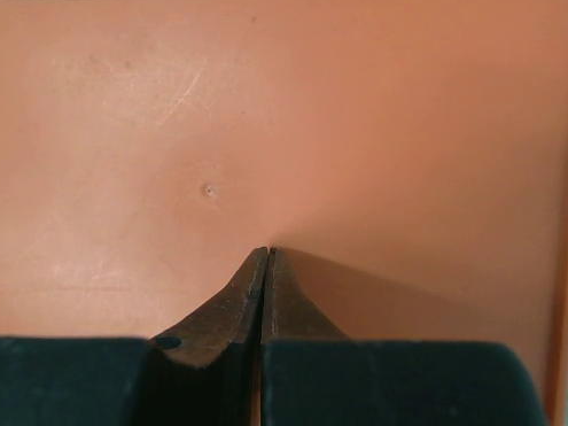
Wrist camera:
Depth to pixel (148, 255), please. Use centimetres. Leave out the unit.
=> 15.9
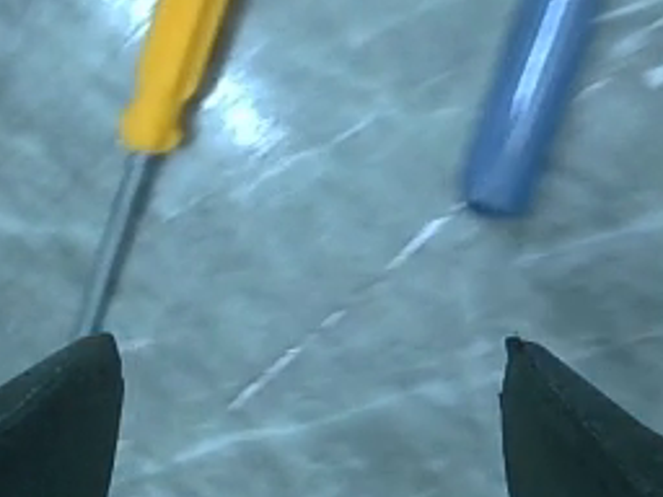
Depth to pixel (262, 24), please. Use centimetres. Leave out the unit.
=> 26.9
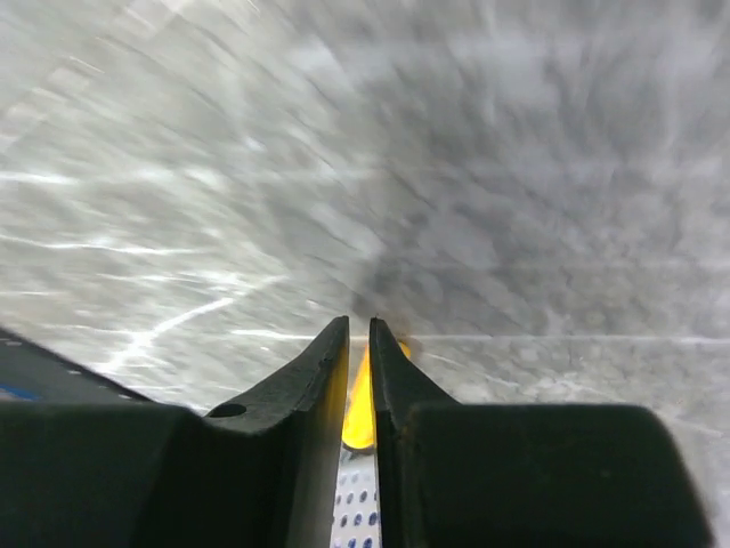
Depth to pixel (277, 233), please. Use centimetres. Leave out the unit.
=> 13.1
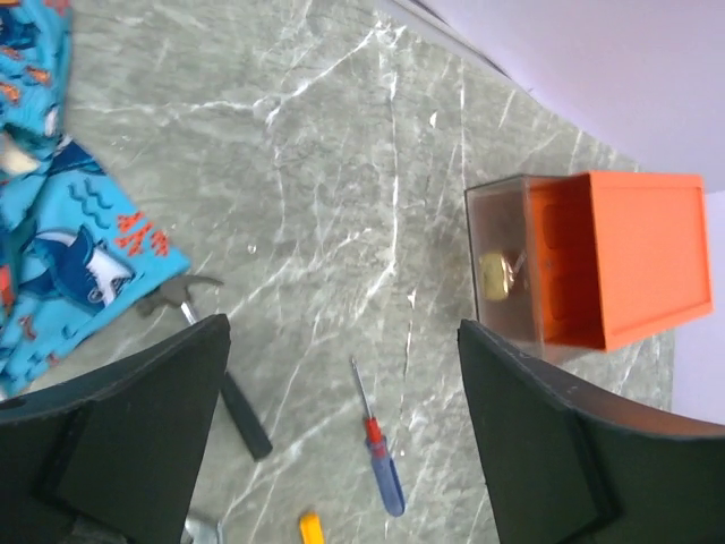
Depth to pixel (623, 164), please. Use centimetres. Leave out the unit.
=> 70.3
